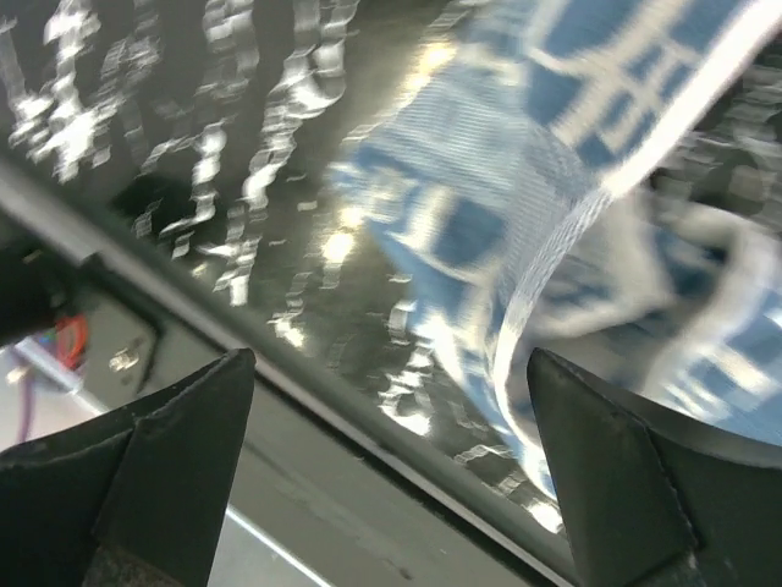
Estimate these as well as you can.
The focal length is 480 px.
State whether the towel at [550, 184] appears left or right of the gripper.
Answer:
Right
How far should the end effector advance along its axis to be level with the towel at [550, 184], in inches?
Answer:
About 2.1 in
